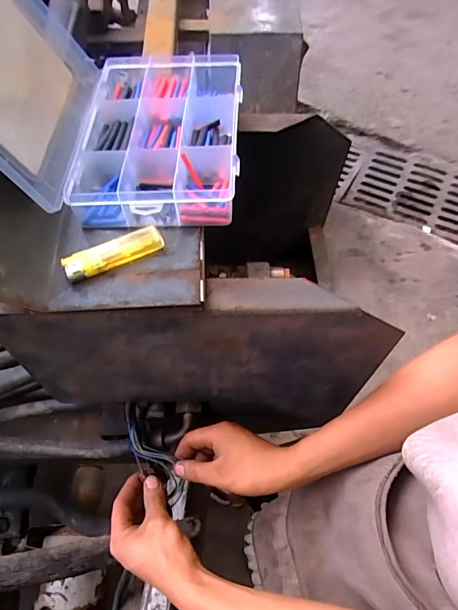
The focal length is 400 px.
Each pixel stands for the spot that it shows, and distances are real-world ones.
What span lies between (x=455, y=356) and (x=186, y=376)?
9.68 inches

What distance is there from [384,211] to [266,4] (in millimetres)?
1092

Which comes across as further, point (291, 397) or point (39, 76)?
point (291, 397)

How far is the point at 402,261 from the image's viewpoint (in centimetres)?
191.9

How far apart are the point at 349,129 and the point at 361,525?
2498mm

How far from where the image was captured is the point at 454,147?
2.37 metres

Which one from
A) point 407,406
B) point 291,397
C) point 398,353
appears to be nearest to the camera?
point 407,406

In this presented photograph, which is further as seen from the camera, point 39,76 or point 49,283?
point 39,76

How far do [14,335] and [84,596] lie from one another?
72.6cm

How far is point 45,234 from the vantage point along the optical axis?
1.101 feet

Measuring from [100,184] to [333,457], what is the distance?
1.084 feet

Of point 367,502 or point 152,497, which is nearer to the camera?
point 367,502

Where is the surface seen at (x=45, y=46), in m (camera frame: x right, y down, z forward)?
(-0.170, -0.231, 0.404)

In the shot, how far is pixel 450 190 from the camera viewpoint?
2199mm

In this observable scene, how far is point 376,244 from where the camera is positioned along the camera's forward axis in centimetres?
196.2

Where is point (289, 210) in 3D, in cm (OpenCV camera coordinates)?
(8.1, -12.2, 58.4)

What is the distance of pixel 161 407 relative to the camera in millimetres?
465

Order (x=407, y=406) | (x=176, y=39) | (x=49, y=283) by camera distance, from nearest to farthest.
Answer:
(x=49, y=283) → (x=407, y=406) → (x=176, y=39)

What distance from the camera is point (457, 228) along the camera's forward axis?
6.838 feet

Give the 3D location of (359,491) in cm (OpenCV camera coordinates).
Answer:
(12.3, 17.8, 35.7)

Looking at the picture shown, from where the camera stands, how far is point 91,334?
0.33 metres

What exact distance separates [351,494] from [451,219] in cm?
207.6

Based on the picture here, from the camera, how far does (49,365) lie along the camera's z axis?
37.1cm
